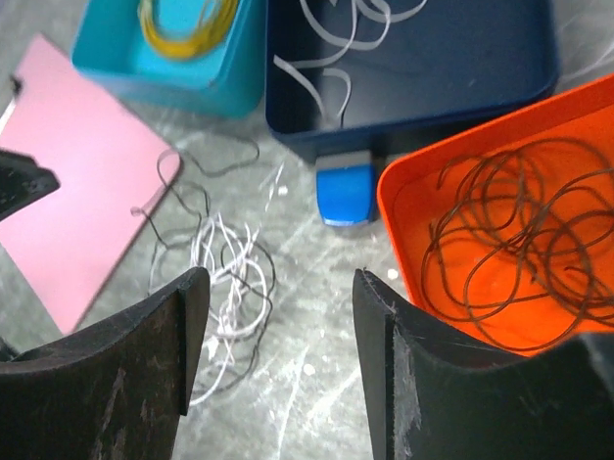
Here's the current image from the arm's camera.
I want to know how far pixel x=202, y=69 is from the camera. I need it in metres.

0.402 metres

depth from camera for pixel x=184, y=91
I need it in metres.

0.343 metres

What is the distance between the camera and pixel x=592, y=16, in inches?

11.1 inches

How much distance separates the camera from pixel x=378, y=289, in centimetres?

11.8 centimetres

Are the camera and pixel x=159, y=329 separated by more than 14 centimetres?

no

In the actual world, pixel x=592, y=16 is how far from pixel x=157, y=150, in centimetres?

36.3 centimetres

